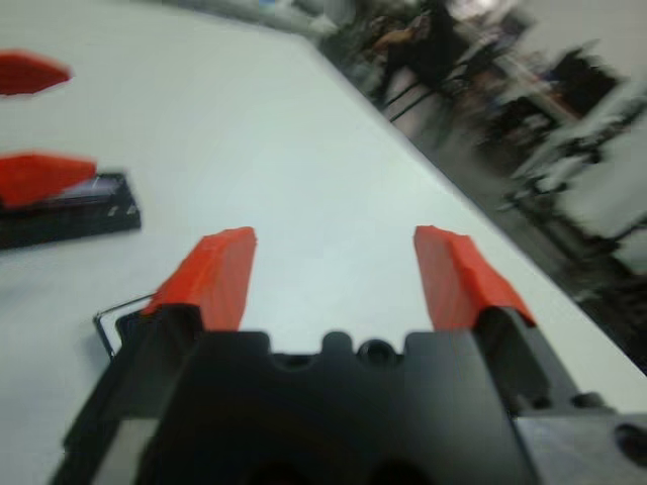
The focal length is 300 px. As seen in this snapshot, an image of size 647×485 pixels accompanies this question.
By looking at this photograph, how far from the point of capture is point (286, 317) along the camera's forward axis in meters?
0.274

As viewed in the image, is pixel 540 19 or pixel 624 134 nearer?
pixel 624 134

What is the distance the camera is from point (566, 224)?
2877 millimetres

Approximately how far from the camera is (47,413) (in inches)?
6.64

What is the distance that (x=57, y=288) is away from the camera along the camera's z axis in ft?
0.695

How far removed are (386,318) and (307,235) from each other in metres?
0.129

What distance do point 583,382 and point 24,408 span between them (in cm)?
55.8

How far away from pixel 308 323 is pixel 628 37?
4215 millimetres

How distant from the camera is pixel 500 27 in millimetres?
3234

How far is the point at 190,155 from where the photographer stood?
13.91 inches

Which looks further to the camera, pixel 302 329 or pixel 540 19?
pixel 540 19

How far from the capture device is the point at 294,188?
1.299 ft

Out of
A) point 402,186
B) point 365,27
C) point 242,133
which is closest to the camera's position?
point 242,133

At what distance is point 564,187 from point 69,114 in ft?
11.890

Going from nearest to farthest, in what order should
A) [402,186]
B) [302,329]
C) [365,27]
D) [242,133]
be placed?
[302,329], [242,133], [402,186], [365,27]

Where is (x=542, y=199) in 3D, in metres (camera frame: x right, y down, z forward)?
(2.063, -0.614, 2.966)

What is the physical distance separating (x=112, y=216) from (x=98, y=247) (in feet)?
0.090

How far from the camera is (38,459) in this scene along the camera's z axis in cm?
15.5

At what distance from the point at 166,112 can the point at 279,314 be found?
1.020ft

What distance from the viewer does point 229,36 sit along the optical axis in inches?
24.73

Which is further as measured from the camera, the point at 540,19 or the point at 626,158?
the point at 540,19

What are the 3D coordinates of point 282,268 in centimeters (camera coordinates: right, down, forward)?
(-5.1, 0.7, 30.6)

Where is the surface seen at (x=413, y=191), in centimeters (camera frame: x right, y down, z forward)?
(14.2, -12.4, 53.1)
